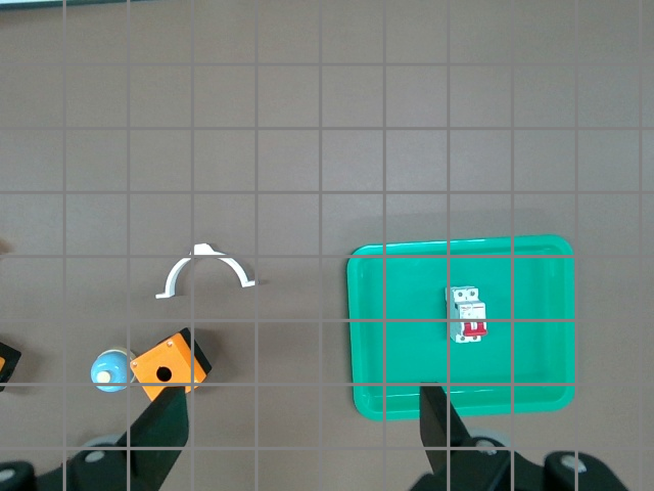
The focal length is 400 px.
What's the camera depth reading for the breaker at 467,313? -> 21.2 inches or so.
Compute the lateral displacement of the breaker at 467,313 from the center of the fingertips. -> Something like 8.0 inches right.
